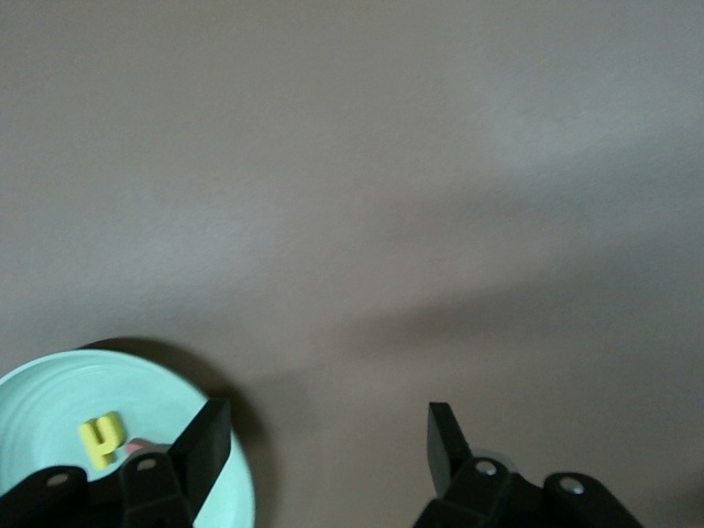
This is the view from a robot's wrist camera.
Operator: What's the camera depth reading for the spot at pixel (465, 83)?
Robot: 264 mm.
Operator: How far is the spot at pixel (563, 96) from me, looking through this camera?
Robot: 262 mm.
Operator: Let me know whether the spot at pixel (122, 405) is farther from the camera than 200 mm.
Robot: Yes.
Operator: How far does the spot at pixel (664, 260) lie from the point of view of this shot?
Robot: 270 mm.
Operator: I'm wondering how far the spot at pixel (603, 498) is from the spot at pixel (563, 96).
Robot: 241 mm.
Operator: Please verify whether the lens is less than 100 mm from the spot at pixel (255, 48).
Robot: No.
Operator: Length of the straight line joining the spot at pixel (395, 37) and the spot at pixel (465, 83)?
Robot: 52 mm.
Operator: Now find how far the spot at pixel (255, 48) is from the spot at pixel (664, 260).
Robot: 292 mm.
